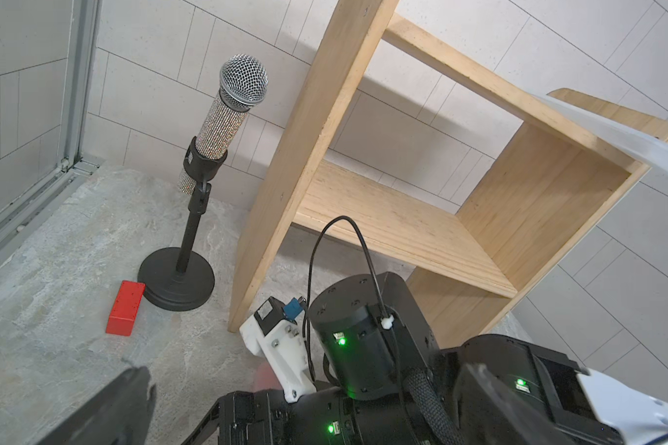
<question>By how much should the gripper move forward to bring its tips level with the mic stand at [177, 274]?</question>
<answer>~31.8 centimetres.</answer>
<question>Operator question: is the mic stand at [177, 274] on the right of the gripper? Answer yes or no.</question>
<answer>No.</answer>
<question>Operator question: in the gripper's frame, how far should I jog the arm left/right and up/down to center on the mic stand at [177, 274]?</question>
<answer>Left: 18.8 centimetres, then down: 23.0 centimetres.</answer>
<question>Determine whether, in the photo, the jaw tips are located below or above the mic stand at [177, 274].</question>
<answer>Below.</answer>
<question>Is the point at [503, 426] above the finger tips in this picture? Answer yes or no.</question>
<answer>No.</answer>
